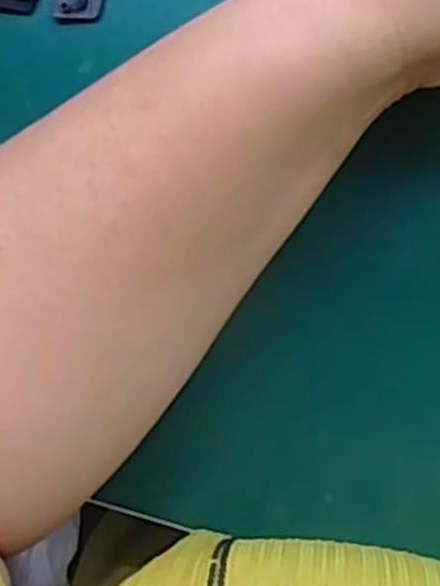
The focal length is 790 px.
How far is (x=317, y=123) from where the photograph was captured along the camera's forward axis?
0.197m

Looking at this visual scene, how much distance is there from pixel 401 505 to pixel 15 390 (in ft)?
0.443

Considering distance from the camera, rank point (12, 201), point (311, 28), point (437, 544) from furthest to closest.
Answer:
1. point (437, 544)
2. point (12, 201)
3. point (311, 28)

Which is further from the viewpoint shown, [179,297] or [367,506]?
[367,506]

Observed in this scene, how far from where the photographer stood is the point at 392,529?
0.268 metres

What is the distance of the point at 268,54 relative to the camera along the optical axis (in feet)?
0.602

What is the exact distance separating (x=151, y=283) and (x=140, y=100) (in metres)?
0.048

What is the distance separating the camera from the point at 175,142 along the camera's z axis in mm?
194

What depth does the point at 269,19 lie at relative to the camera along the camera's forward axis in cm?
18.6

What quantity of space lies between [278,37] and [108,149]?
5.1 centimetres

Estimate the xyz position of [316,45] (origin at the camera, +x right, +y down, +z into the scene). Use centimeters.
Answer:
(2.3, -5.8, 18.2)

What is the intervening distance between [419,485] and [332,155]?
115 mm

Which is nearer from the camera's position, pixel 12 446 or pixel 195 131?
pixel 195 131

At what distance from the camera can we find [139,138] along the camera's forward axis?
0.195 metres

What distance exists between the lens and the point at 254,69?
18.5cm

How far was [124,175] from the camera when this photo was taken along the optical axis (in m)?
0.197

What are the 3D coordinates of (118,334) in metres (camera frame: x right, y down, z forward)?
(-0.027, 0.011, 0.215)

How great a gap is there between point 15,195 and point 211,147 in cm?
5.4

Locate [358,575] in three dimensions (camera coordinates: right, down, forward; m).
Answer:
(0.035, 0.070, 0.204)

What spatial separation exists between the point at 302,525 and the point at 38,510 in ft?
0.295

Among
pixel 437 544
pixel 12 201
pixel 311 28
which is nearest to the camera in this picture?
pixel 311 28

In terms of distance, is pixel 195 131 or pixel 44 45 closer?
pixel 195 131

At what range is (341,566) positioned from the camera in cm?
20.7
